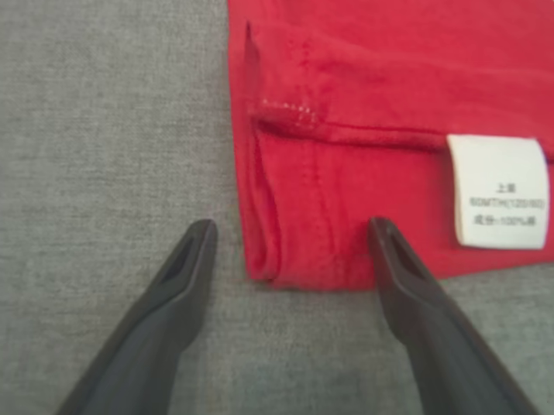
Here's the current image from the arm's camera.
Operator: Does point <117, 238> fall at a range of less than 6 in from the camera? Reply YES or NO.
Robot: YES
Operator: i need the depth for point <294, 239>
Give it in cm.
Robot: 10 cm
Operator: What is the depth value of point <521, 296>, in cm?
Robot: 10 cm
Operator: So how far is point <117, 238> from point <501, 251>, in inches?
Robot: 4 in
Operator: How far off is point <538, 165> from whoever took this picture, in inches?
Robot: 4 in
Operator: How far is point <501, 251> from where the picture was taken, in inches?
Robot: 4 in
